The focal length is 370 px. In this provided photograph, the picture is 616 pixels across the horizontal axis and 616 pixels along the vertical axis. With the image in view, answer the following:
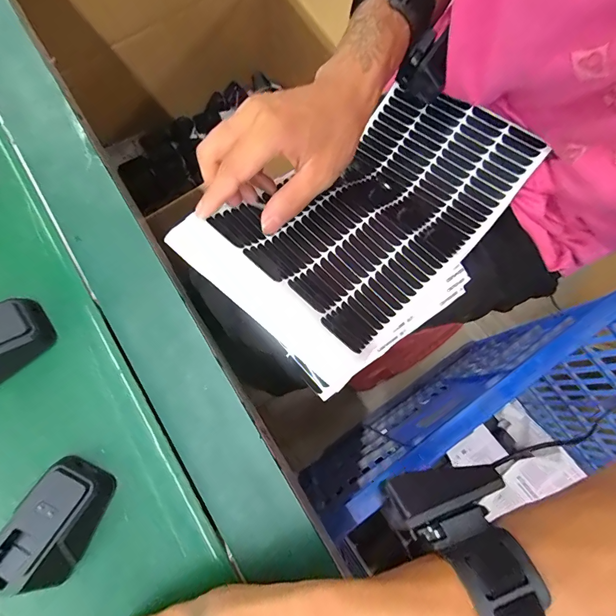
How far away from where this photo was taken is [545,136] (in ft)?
1.049

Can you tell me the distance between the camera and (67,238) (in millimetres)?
272

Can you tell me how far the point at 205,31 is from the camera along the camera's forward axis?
79.2cm

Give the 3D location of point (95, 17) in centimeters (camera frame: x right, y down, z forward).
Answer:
(-36.2, -49.5, 63.6)

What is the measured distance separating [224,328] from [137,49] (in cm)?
69.8

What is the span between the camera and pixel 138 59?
0.744 m

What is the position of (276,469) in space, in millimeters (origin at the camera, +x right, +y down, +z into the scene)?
(-21, 107, 246)

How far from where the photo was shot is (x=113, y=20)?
657 mm

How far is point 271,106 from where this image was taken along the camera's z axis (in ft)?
0.817

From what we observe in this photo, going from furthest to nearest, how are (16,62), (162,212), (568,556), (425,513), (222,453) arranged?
(162,212) → (16,62) → (222,453) → (425,513) → (568,556)

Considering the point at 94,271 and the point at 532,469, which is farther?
the point at 532,469

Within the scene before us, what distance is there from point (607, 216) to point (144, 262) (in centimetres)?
35.9

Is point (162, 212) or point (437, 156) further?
point (162, 212)

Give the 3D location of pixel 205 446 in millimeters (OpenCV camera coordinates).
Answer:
(-66, 89, 240)

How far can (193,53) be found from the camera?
0.811 metres

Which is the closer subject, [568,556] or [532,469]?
[568,556]

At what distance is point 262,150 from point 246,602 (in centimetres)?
26.3

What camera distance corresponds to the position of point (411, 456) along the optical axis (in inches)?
13.15

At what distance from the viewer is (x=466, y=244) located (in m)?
0.347

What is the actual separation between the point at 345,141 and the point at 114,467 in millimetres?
278

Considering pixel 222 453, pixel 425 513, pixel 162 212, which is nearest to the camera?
pixel 425 513

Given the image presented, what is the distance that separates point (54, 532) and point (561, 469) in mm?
727

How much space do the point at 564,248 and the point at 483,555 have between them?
0.316 m
